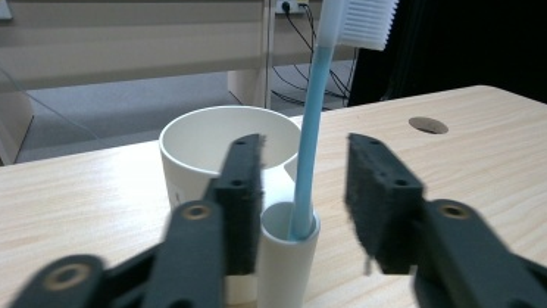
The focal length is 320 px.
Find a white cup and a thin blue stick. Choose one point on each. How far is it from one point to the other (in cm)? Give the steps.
White cup: pixel (197, 136), depth: about 19.2 cm
Thin blue stick: pixel (324, 52), depth: about 8.4 cm
Difference in the image plane: about 6.5 cm
Depth difference = 19.2 - 8.4 = 10.8 cm
Distance = sqrt(difference in the image plane^2 + depth difference^2) = sqrt(6.5^2 + 10.8^2) = 12.6 cm
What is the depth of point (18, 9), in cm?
110.5
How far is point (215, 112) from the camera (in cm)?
19.5
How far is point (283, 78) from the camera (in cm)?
229.0
